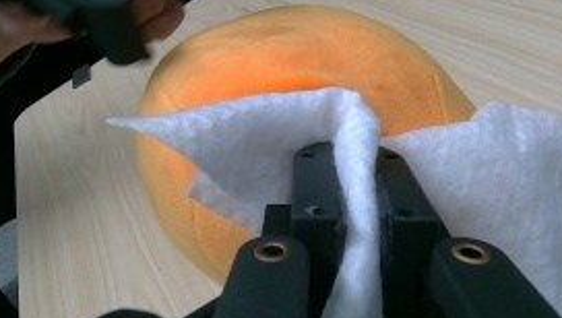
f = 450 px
Out of the white wipe at 482,178 and the surface at 104,129, closest to the camera is the white wipe at 482,178.
Out of the surface at 467,79 and the surface at 418,100, closest to the camera is the surface at 418,100.
The depth of the surface at 422,312 is 7 centimetres.
Between the surface at 556,126 and the surface at 542,13, the lens is nearest to the surface at 556,126.
The surface at 560,263 has a depth from the camera of 10 centimetres.
In the real scene, the white wipe at 482,178 and the surface at 467,79 are separated by 17 centimetres, point to point.
